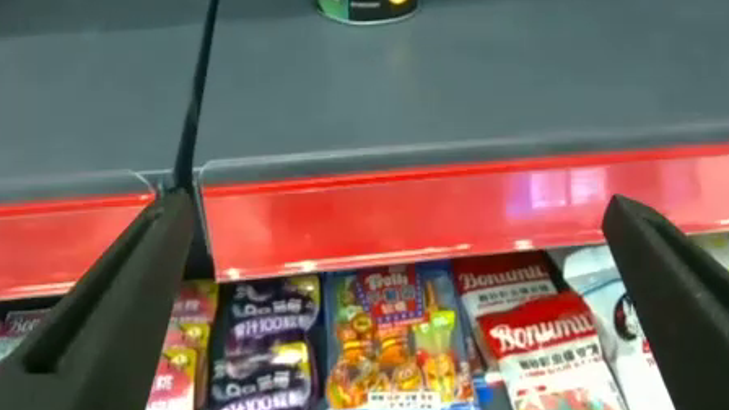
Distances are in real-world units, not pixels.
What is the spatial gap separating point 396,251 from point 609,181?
0.309 feet

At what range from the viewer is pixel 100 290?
0.092 metres

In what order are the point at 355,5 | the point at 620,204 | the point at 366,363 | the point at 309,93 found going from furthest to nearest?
the point at 366,363
the point at 355,5
the point at 309,93
the point at 620,204

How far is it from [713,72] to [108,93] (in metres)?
0.294

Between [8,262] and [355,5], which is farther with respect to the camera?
[355,5]

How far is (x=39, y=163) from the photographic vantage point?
8.63 inches

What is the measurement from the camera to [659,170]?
0.736 ft

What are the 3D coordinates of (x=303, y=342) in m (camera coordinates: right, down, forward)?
(-0.069, 0.155, 0.590)

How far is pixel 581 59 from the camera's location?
0.275m

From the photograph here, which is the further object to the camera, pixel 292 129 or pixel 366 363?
pixel 366 363

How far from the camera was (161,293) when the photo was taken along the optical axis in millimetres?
105

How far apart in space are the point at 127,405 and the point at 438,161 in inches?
6.23

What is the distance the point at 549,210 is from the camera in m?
0.226

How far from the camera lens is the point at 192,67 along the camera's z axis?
276 millimetres

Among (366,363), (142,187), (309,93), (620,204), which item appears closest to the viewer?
(620,204)

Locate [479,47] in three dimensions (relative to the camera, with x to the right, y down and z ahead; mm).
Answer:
(60, -82, 285)

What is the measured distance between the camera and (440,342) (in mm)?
577

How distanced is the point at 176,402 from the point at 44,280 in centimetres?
35.6

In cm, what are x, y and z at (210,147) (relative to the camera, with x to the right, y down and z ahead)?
(-6.4, -2.4, 22.4)

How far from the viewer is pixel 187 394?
53.4cm

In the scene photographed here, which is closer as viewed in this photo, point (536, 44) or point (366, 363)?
point (536, 44)

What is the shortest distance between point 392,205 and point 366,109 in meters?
0.050

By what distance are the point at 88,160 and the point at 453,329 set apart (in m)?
0.456
